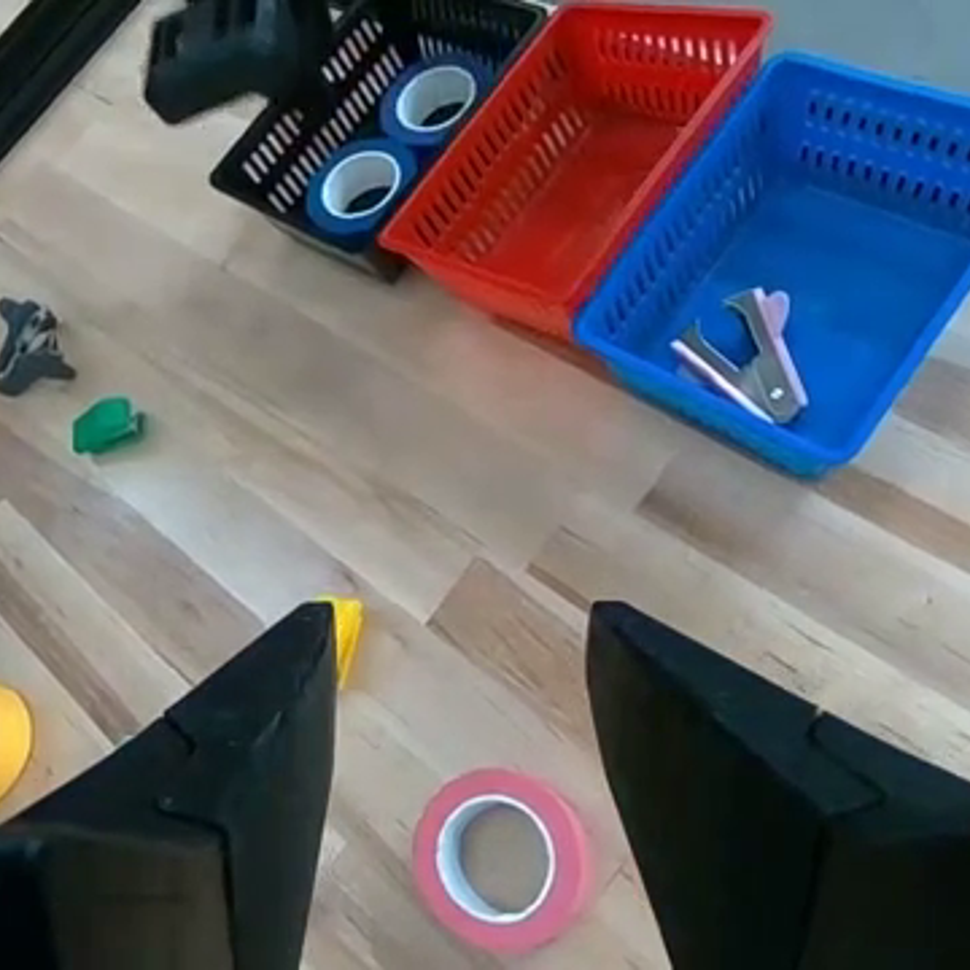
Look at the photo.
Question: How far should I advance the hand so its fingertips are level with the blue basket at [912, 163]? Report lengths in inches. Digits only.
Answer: 11

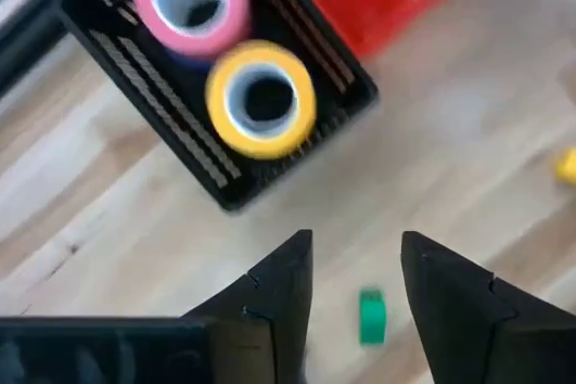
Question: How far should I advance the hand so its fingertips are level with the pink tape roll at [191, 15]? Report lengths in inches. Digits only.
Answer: 6

